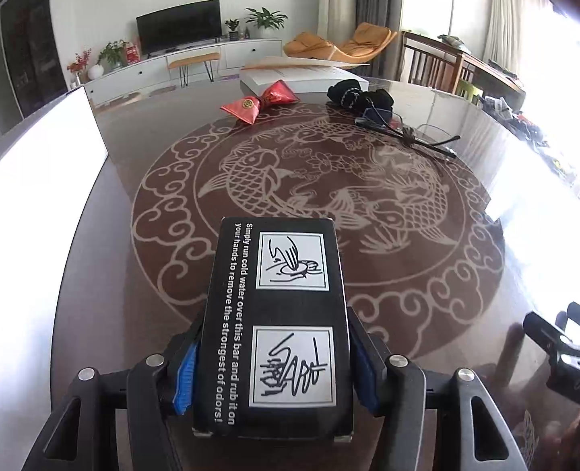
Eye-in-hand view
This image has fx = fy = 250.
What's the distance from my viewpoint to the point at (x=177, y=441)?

Its depth is about 8 centimeters.

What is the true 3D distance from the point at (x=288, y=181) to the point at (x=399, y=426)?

~18 centimeters

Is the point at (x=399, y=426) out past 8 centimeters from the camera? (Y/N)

N.

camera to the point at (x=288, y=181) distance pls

I'd estimate 20 centimeters.

